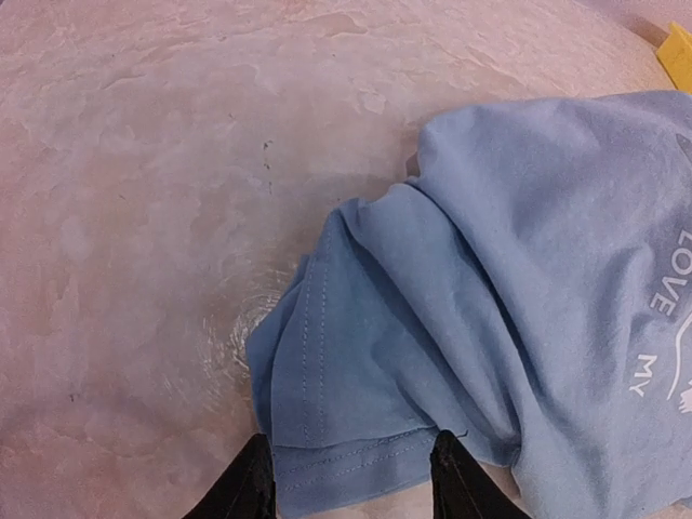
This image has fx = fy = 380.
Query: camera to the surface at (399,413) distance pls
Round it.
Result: About 15 cm.
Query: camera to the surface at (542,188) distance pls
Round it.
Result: About 16 cm.
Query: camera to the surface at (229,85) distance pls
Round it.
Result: About 20 cm.
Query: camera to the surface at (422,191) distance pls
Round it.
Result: About 16 cm.
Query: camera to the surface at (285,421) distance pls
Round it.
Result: About 14 cm.
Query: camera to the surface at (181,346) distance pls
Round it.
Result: About 15 cm.
